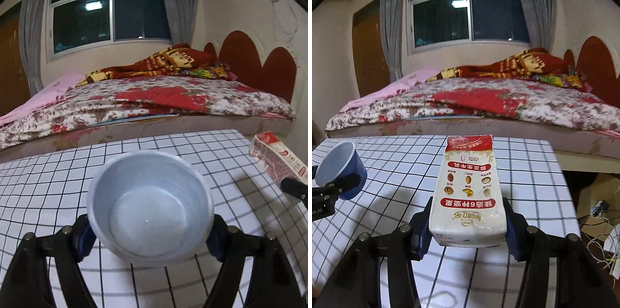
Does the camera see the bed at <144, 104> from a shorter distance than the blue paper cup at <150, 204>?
no
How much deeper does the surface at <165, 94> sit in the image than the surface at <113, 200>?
The surface at <165, 94> is farther by 38.1 cm.
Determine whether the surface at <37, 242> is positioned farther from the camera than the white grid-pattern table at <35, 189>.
no
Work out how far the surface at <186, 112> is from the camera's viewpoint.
Roughly 47.2 cm.
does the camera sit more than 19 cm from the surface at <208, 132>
yes
